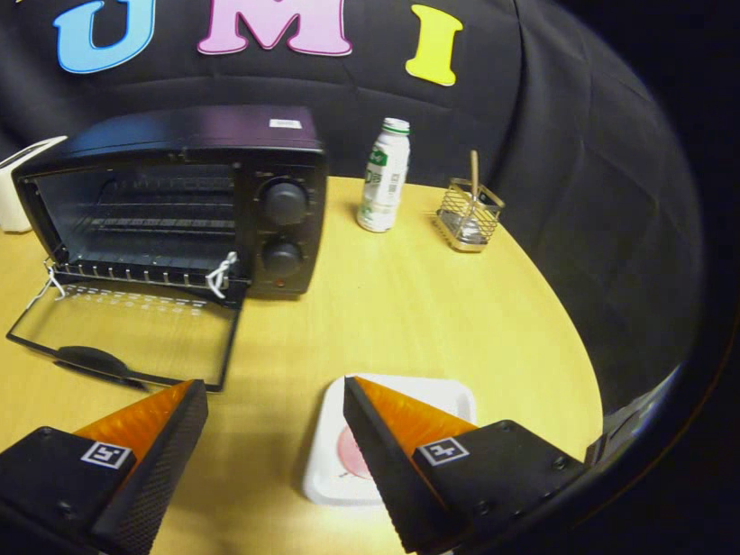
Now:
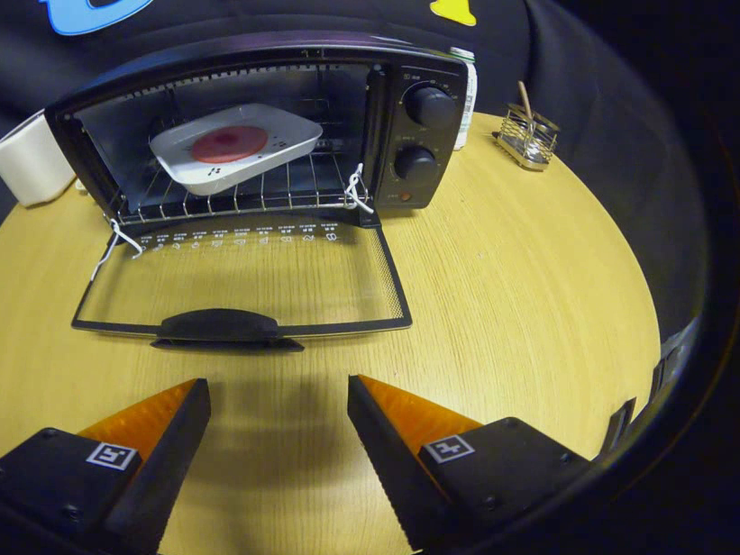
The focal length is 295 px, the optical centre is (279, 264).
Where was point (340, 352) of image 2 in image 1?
hidden
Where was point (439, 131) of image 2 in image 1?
[298, 226]
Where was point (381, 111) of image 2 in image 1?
[242, 206]
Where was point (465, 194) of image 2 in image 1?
[367, 279]
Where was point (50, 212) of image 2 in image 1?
[22, 241]
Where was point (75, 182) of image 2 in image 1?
hidden
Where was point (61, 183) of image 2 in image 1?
hidden
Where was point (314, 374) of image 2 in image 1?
hidden
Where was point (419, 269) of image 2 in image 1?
[279, 348]
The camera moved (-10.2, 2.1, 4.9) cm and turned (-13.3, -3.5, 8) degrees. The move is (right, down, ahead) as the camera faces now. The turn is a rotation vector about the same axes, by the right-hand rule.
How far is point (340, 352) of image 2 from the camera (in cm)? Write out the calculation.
Match in image 1: hidden, so can't triangulate
Estimated depth ~ 20.5 cm
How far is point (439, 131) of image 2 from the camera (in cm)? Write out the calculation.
Match in image 1: (298, 226)
Lens distortion: too large to triangulate
Estimated depth ~ 17.9 cm
